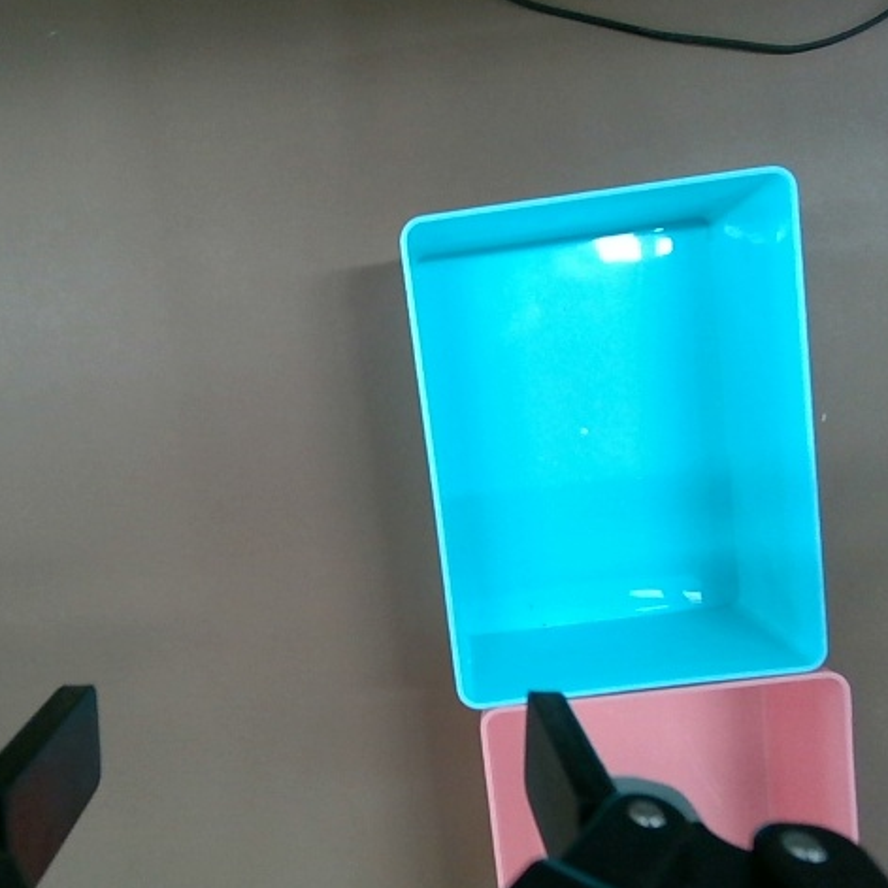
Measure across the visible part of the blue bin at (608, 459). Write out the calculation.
True size ≈ 25.7 cm
Opposite edges: (431, 464), (810, 416)
Apparent size = √((810 - 431)² + (464 - 416)²) = 382 px
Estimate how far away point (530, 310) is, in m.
0.552
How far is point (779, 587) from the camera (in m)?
0.507
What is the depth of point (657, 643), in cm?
52.6
